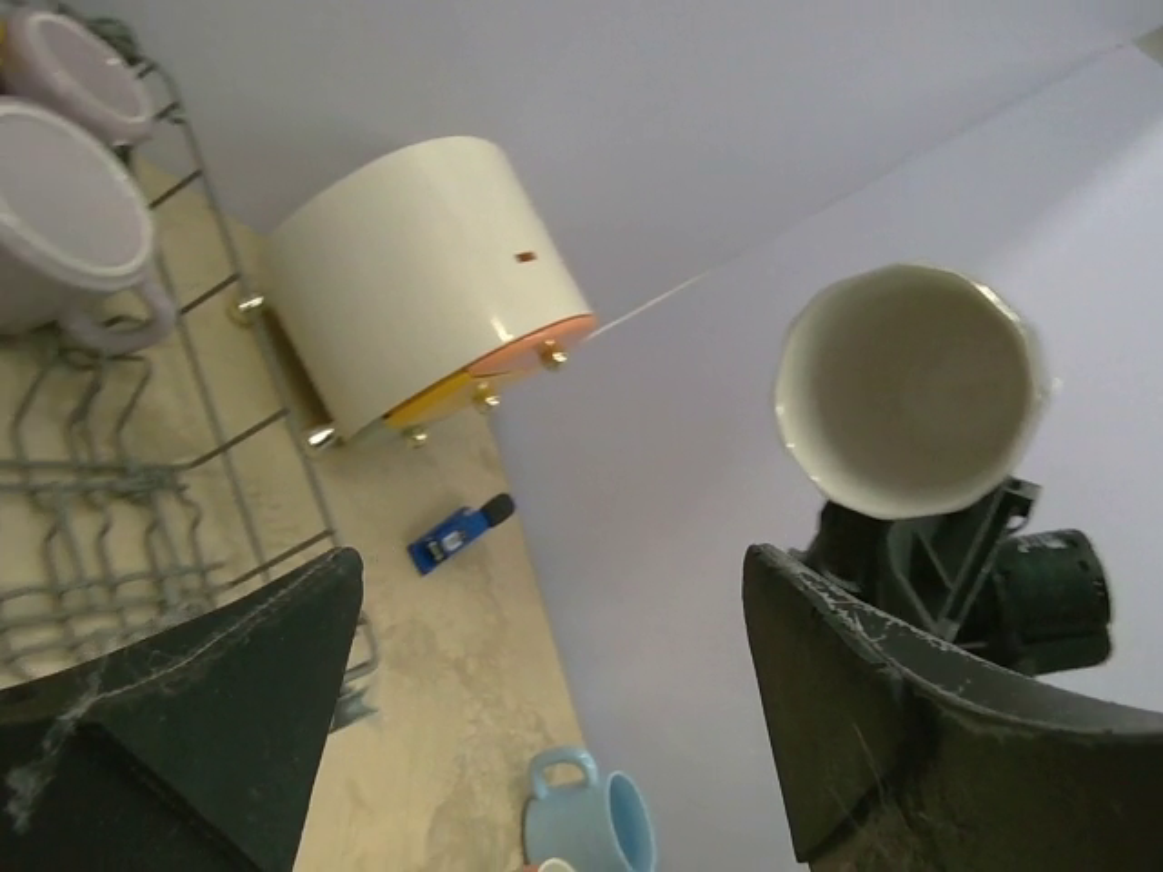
the white cylinder @ (422, 264), width
Use cm. Leave out the unit. 21.9
Depth reading at the white cylinder @ (422, 264)? Use cm. Leave out the unit. 51.4
Is the paler mauve mug @ (79, 237) farther from the camera than the grey-blue mug @ (591, 822), or is it the other way around? grey-blue mug
